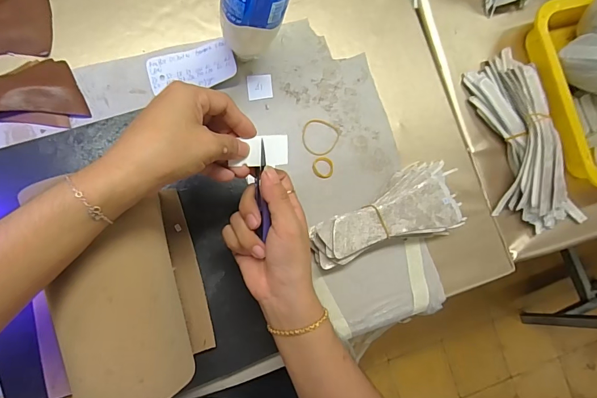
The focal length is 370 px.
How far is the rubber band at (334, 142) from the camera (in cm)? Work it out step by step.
Edges: (301, 135), (340, 135)
Physical size ~ 4.8 cm
Apparent size = 340 - 301 = 39 px
Distance = focal length * physical size / apparent size = 370 * 4.8 / 39 = 45.5 cm
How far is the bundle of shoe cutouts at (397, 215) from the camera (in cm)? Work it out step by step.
Edges: (310, 240), (454, 195)
Physical size ~ 18.1 cm
Apparent size = sqrt((454 - 310)**2 + (240 - 195)**2) = 151 px
Distance = focal length * physical size / apparent size = 370 * 18.1 / 151 = 44.4 cm
